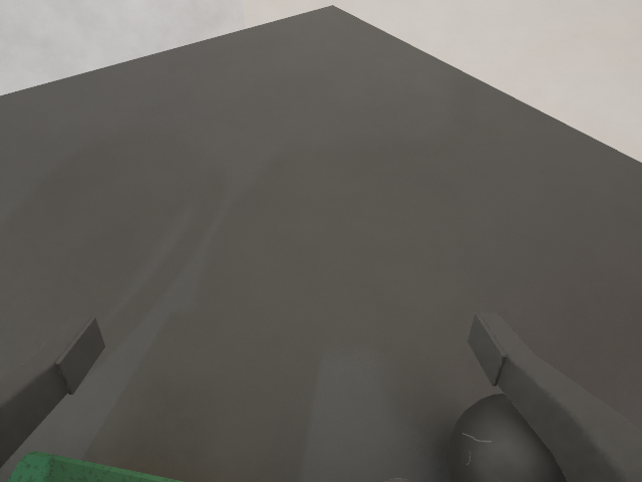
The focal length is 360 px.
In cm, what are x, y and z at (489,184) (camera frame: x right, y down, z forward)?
(9.2, -3.1, 19.8)

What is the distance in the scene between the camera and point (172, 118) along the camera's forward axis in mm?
229

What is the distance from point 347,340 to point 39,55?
1.583ft

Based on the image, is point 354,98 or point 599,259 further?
point 354,98

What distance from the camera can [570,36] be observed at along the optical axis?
6.084 feet

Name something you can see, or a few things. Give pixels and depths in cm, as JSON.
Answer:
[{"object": "ball", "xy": [499, 446], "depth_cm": 8.8}]

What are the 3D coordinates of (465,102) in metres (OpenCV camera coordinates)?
(0.099, -0.094, 0.249)

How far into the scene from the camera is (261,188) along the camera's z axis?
19.2cm

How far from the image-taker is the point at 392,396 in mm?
129

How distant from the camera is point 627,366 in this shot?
137mm

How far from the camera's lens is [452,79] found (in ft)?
0.88

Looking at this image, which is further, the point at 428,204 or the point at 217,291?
the point at 428,204

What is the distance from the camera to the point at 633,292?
158 mm

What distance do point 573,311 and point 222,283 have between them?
0.484ft

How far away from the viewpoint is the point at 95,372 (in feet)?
0.43

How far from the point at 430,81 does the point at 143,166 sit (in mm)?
203

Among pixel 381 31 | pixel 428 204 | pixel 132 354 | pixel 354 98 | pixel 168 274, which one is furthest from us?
pixel 381 31

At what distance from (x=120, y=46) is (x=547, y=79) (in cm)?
172.5
